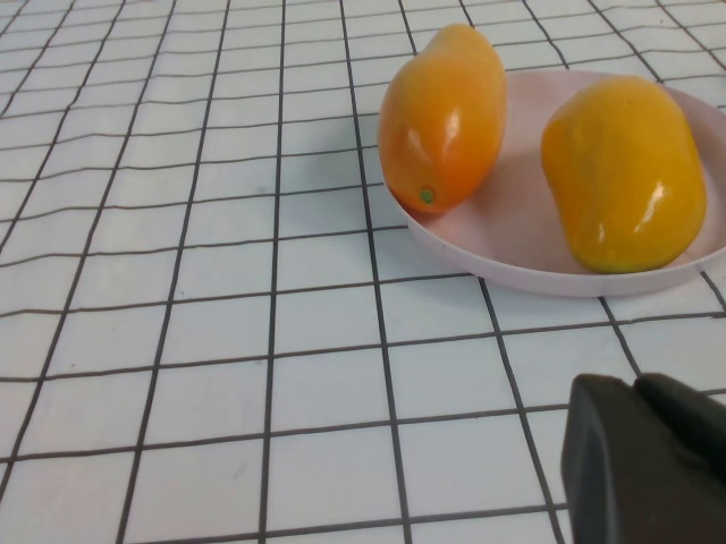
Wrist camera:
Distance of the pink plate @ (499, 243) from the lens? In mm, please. approx. 330 mm
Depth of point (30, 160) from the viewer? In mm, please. approx. 427 mm
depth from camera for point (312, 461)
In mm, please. approx. 251 mm
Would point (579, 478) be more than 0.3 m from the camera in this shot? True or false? false
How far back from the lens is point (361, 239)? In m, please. approx. 0.343 m
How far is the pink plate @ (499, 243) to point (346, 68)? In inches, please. approx. 8.7 in
